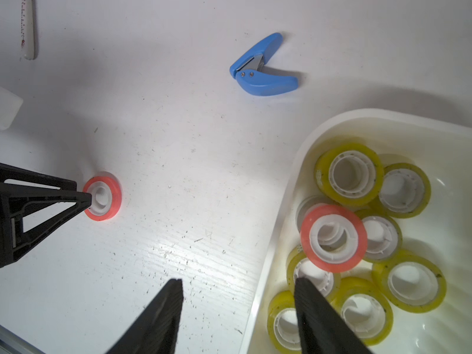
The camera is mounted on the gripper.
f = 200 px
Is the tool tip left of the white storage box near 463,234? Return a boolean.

true

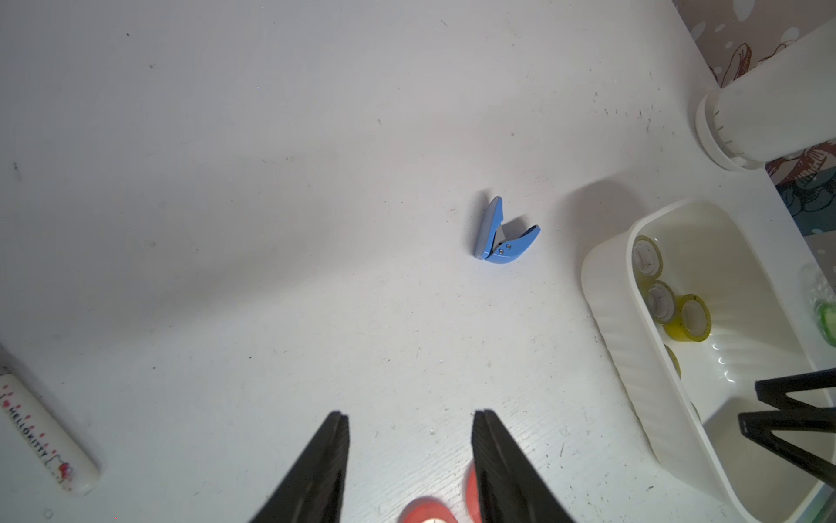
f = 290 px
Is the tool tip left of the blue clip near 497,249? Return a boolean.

true

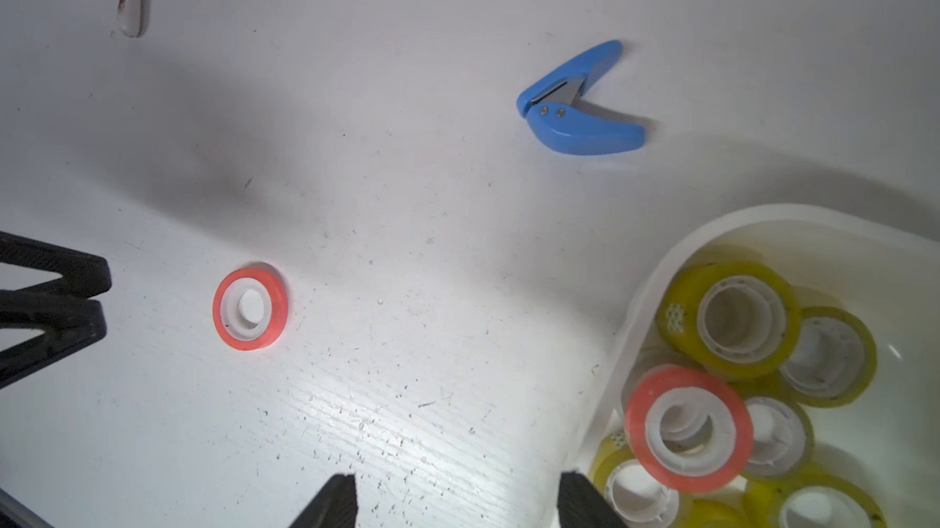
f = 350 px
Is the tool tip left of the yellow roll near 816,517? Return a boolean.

true

